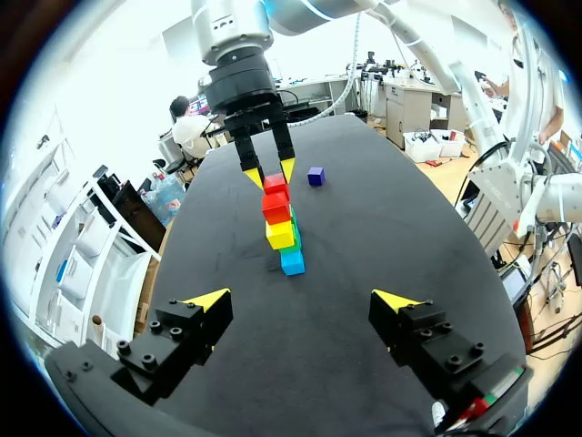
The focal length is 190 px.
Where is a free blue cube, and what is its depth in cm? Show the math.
Pixel: (292, 261)
Endpoints: (281, 265), (303, 261)
Apparent size = sqrt((303 - 281)^2 + (265 - 261)^2) = 22 px
Physical size: about 3.4 cm
Depth = focal length * physical size / apparent size = 190 * 3.4 / 22 = 29.4 cm
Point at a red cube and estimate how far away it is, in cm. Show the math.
Pixel: (275, 202)
Endpoints: (273, 193), (278, 222)
Apparent size = sqrt((278 - 273)^2 + (222 - 193)^2) = 29 px
Physical size: about 3.8 cm
Depth = focal length * physical size / apparent size = 190 * 3.8 / 29 = 24.9 cm
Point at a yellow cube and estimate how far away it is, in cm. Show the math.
Pixel: (279, 234)
Endpoints: (267, 236), (293, 234)
Apparent size = sqrt((293 - 267)^2 + (236 - 234)^2) = 26 px
Physical size: about 3.4 cm
Depth = focal length * physical size / apparent size = 190 * 3.4 / 26 = 24.8 cm
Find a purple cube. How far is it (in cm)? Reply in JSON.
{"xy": [316, 175], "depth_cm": 41.6}
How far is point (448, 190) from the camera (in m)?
1.33
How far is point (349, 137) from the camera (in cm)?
57.8
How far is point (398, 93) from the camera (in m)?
1.44
